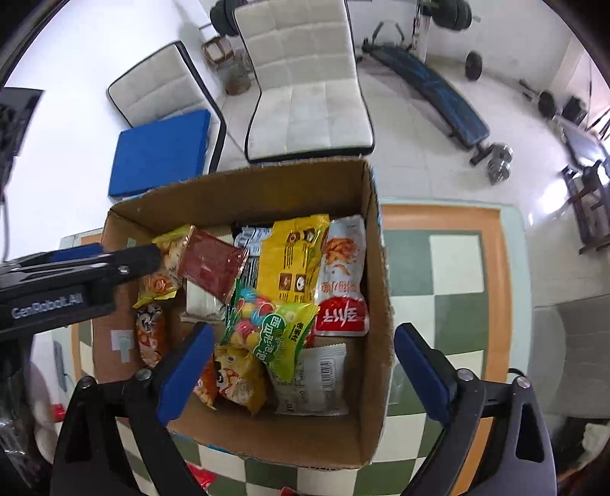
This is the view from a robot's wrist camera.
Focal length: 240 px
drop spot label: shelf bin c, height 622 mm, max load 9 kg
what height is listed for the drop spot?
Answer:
the listed height is 622 mm.
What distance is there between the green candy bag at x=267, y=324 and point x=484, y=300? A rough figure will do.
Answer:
11 inches.
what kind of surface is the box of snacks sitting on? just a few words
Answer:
a green and white checkered tabletop
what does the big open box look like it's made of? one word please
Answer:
cardboard
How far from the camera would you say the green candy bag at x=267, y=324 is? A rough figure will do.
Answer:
9 inches.
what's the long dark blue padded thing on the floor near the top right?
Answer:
it looks like a workout bench.
